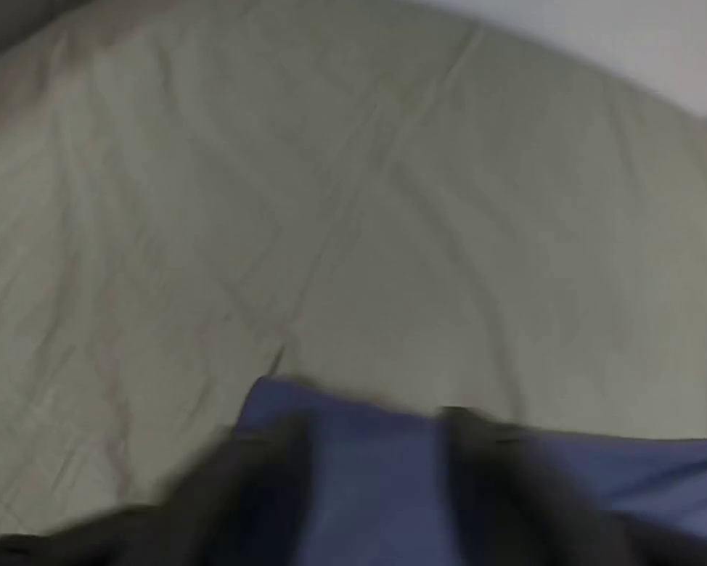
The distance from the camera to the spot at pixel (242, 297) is 26 cm.
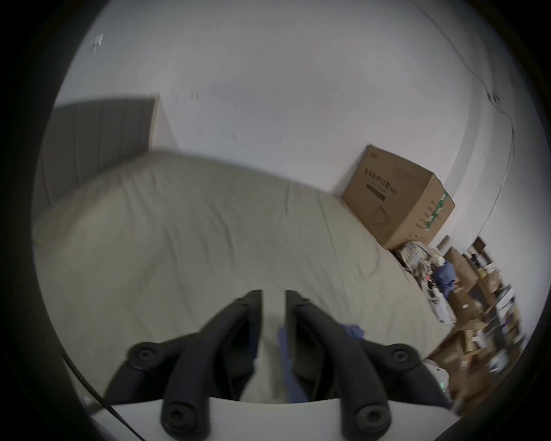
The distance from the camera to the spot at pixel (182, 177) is 62 cm.
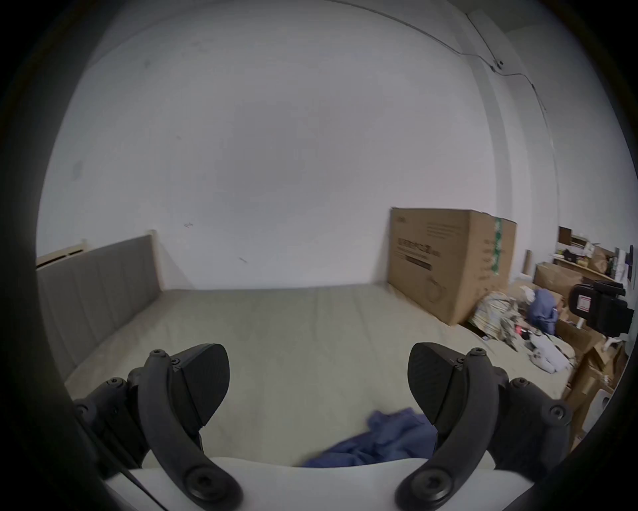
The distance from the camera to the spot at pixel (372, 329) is 69 cm.
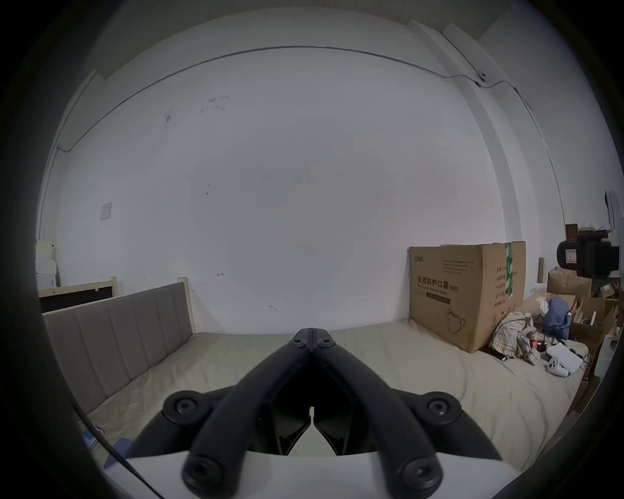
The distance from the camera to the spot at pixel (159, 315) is 70 cm.
